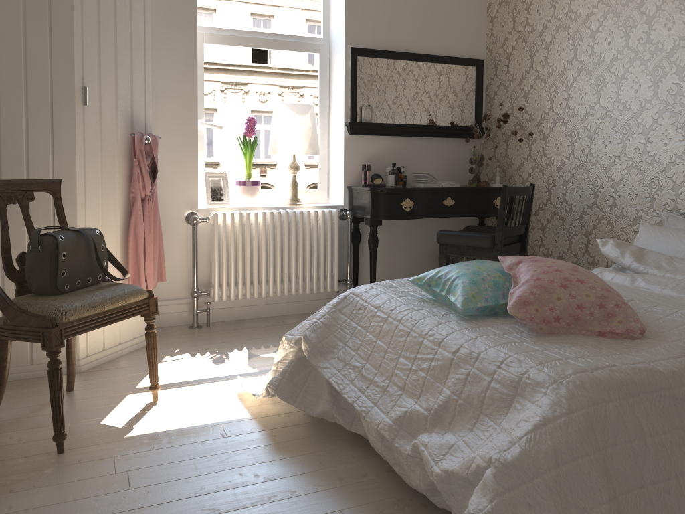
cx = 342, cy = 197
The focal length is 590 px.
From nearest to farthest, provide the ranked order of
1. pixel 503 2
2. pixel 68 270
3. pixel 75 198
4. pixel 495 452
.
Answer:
1. pixel 495 452
2. pixel 68 270
3. pixel 75 198
4. pixel 503 2

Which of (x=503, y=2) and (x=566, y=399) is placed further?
(x=503, y=2)

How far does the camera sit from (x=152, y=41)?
3389 mm

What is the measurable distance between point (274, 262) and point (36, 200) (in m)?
1.45

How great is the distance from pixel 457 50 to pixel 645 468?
344 centimetres

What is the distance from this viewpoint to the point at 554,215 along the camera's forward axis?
12.1ft

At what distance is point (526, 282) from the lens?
166cm

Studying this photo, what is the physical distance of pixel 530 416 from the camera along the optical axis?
3.96 ft

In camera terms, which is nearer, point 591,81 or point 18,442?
point 18,442

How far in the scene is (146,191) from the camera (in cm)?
302

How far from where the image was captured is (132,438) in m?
2.05

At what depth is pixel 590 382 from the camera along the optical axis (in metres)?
1.23

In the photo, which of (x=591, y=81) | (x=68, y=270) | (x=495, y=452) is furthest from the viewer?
(x=591, y=81)

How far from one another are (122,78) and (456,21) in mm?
2379

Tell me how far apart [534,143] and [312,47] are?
1.62 meters

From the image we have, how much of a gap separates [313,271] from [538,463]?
8.69 ft

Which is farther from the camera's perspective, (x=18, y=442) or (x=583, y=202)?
(x=583, y=202)

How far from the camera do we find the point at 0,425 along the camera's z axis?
2151 mm

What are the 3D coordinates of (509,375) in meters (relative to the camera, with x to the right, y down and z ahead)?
(0.38, 0.41, 1.34)

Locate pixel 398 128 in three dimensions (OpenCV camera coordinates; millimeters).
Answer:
(378, -469, 3994)

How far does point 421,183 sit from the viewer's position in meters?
3.87

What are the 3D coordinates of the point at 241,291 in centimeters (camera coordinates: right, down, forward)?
(-60, 56, 350)

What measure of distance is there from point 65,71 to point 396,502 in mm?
2212
